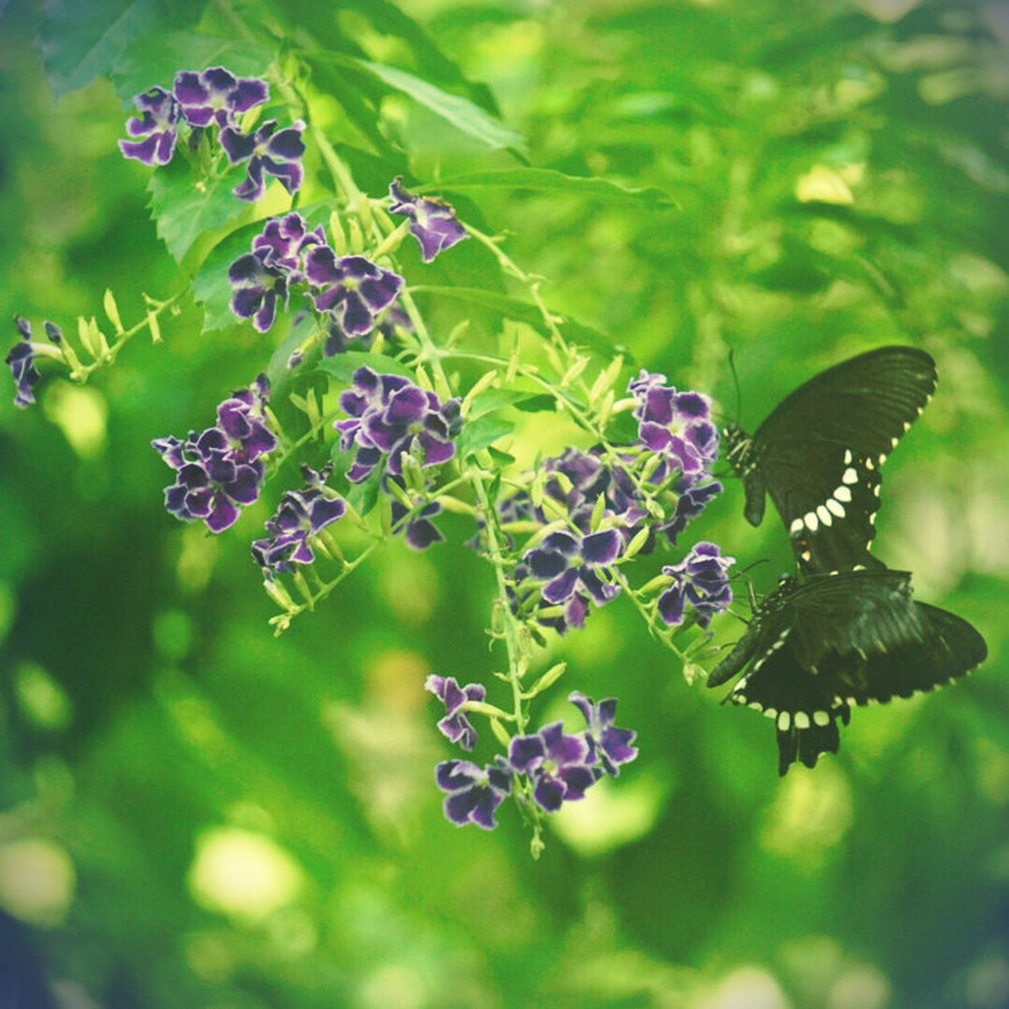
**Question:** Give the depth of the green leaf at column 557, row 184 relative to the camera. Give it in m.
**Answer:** 0.321

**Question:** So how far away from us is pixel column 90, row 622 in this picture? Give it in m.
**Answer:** 0.395

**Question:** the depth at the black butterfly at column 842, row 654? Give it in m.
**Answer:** 0.349

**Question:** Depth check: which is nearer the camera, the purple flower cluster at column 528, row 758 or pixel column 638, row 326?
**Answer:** purple flower cluster at column 528, row 758

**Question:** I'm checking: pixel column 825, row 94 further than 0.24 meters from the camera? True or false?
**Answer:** true

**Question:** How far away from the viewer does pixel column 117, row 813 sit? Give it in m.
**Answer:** 0.401

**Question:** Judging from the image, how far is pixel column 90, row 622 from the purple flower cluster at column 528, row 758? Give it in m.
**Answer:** 0.162

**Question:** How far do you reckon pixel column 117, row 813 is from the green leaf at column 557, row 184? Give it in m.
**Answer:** 0.189

